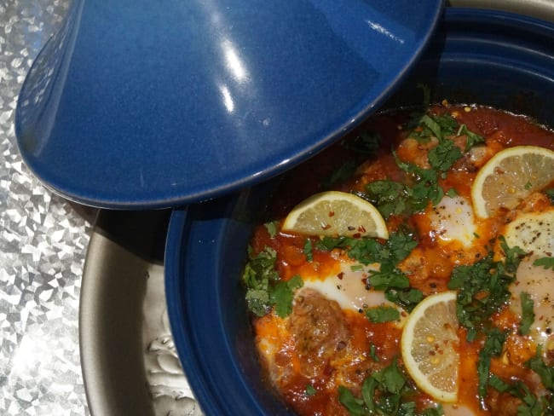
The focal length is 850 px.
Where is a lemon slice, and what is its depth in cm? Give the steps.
Location: (433, 346)
Edges: (431, 295), (435, 399)
Size in the image = sqrt((435 - 431)^2 + (399 - 295)^2) = 104 px
Real size: about 5.4 cm
Depth = focal length * real size / size in the image = 850 * 5.4 / 104 = 44.1 cm
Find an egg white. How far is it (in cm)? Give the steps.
Location: (453, 221)
Edges: (440, 202), (470, 245)
Size in the image = sqrt((470 - 440)^2 + (245 - 202)^2) = 52 px
Real size: about 2.9 cm
Depth = focal length * real size / size in the image = 850 * 2.9 / 52 = 47.4 cm
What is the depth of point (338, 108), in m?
0.359
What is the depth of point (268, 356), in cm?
45.2
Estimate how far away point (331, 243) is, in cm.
46.8
